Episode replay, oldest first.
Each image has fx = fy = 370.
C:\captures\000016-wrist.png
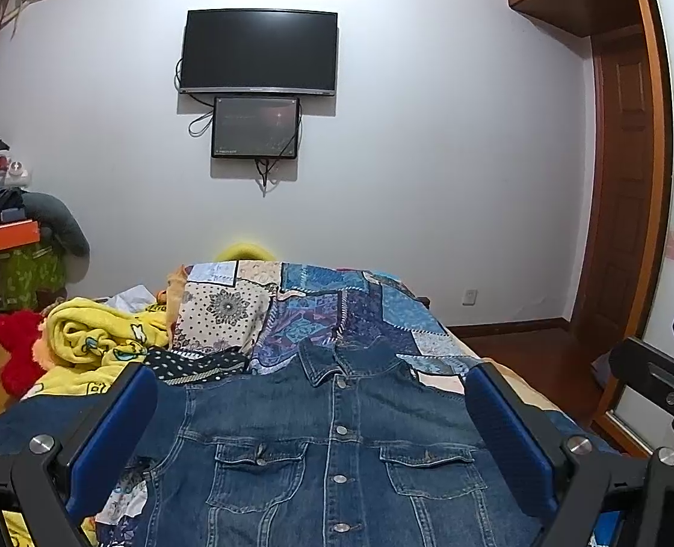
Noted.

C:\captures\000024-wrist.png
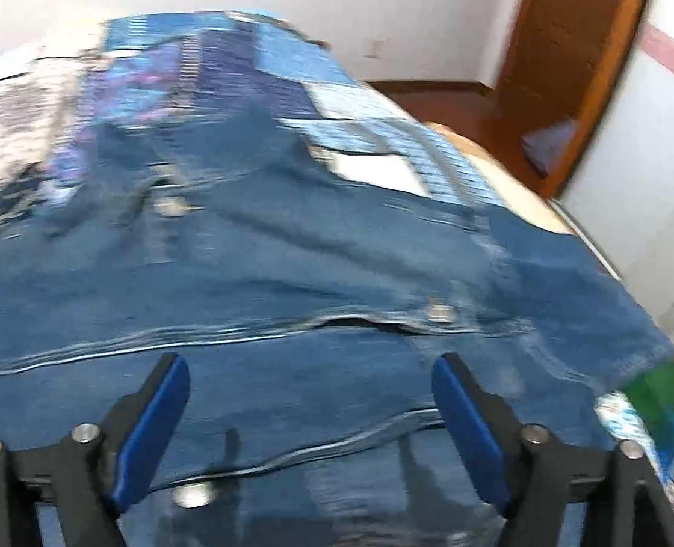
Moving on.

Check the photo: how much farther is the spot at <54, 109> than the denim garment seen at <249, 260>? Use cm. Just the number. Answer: 13.0
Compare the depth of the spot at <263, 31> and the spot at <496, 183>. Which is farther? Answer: spot at <263, 31>
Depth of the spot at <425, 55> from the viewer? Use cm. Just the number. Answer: 172.1
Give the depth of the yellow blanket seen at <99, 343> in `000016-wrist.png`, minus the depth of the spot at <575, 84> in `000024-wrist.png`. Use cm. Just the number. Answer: -77.9
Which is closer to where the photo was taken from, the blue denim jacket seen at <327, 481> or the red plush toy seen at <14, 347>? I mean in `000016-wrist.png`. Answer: blue denim jacket
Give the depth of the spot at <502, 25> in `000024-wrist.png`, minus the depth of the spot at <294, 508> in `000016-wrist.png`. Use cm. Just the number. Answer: 131.4
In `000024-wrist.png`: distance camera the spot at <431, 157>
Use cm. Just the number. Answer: 40.6
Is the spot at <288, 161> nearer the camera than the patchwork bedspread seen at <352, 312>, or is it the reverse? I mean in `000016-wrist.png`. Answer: patchwork bedspread seen at <352, 312>
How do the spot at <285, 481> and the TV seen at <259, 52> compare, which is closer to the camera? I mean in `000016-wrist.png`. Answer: spot at <285, 481>
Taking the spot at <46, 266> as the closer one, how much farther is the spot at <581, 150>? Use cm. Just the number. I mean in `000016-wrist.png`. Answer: 60.4
